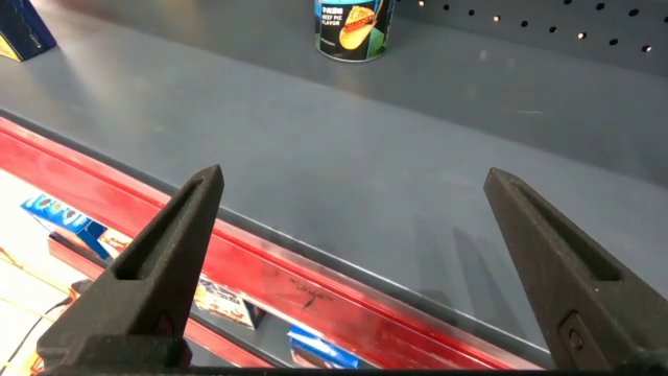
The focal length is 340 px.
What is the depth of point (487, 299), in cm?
16.2
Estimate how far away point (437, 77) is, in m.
0.27
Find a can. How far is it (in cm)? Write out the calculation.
Location: (351, 20)
Edge pixels: (315, 30), (387, 30)
Apparent span = 387 - 315 = 72 px
Physical span ~ 6.0 cm
Distance from the camera = focal length * physical span / apparent span = 340 * 6.0 / 72 = 28.3 cm
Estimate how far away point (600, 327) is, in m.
0.07
